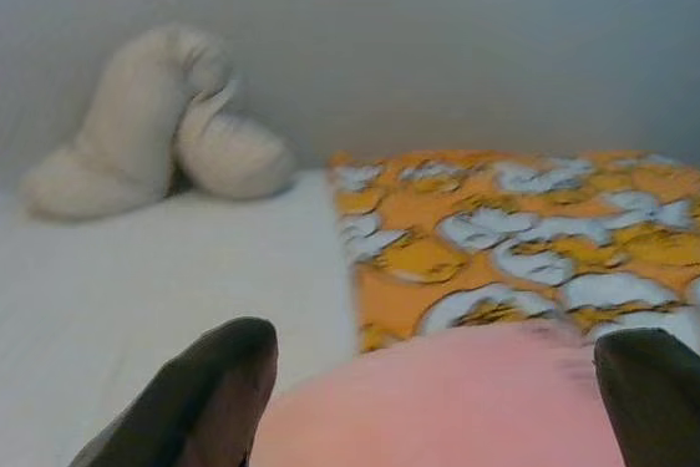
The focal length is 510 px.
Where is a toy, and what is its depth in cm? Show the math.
Location: (150, 121)
Edges: (141, 35), (161, 198)
Size in the image = √((161 - 141)² + (198 - 35)²) = 164 px
Physical size ≈ 27.6 cm
Distance from the camera = focal length · physical size / size in the image = 510 · 27.6 / 164 = 85.8 cm
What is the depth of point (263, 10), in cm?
93.9
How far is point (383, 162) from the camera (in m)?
1.078
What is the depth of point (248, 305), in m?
0.624
